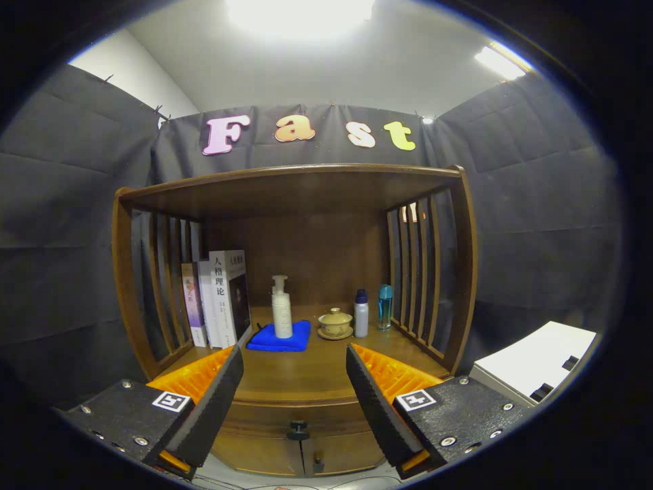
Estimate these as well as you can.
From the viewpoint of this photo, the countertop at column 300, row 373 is 35.3 cm away.
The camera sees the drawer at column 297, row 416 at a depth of 24.2 cm.
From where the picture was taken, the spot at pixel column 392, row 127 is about 116.5 cm away.
